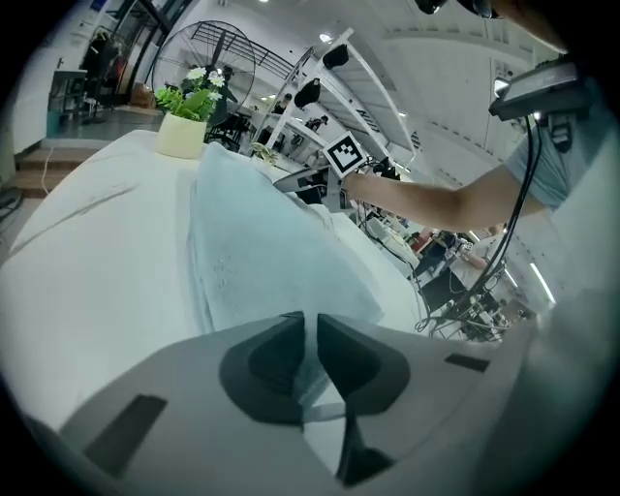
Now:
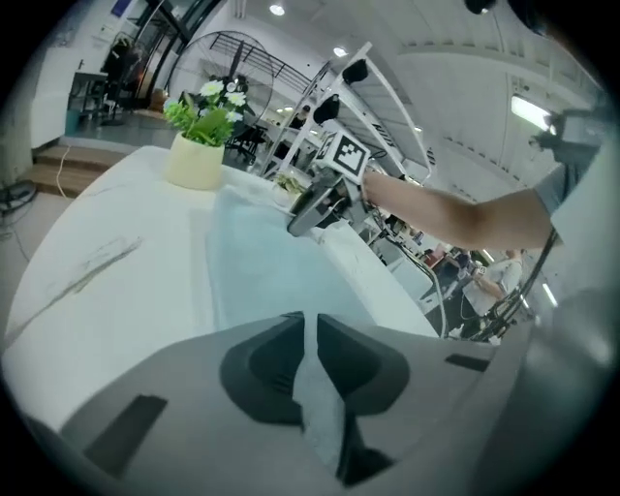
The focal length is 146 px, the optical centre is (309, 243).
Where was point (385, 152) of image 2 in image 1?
[368, 136]
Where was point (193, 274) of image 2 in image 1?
[177, 205]
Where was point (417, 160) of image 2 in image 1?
[401, 143]
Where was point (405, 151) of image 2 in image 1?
[389, 135]
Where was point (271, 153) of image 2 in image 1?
[255, 140]
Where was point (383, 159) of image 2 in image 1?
[366, 142]
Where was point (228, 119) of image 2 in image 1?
[210, 98]
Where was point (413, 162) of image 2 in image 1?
[397, 145]
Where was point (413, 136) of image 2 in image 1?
[396, 119]
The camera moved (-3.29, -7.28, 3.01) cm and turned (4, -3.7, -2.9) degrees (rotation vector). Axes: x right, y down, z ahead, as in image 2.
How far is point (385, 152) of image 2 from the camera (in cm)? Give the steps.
Match in image 1: (368, 136)
Lens distortion: too large to triangulate
Depth by eye ≈ 140.1 cm
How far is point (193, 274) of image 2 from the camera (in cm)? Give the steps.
Match in image 1: (177, 205)
Lens distortion: too large to triangulate
Depth by eye ≈ 11.7 cm
